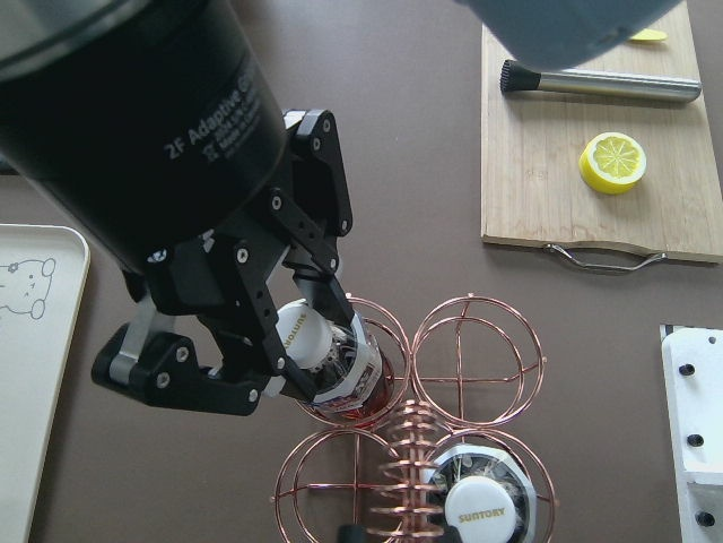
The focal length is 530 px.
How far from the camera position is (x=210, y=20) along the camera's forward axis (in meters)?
0.14

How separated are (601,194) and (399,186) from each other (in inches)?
8.00

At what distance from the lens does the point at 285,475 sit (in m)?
0.44

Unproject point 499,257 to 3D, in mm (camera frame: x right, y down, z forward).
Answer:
(135, -17, 514)

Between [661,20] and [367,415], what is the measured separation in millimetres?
583

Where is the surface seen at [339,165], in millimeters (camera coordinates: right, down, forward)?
(-11, -53, 257)

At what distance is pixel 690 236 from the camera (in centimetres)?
51.6

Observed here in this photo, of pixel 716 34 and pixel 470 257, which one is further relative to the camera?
pixel 716 34

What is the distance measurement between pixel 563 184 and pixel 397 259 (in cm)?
18.7

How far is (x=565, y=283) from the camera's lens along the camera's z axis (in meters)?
0.51

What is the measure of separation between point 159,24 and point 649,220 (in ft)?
1.70

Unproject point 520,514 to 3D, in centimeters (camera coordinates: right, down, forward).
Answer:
(9.8, 14.8, 32.5)

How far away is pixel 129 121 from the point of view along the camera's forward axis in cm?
13.4

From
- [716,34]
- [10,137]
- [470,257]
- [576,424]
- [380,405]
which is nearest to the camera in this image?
[10,137]

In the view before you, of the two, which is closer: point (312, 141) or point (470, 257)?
point (312, 141)

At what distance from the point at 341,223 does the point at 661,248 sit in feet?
1.26

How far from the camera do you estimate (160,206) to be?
0.504ft

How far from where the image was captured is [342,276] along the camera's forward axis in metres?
0.50

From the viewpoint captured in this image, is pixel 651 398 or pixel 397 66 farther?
pixel 397 66

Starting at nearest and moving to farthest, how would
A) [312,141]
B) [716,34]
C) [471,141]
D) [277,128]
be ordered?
[277,128], [312,141], [471,141], [716,34]

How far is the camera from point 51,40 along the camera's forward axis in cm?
11.7

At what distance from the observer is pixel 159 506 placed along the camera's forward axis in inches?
16.88

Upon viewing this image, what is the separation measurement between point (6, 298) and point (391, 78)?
44.5 cm
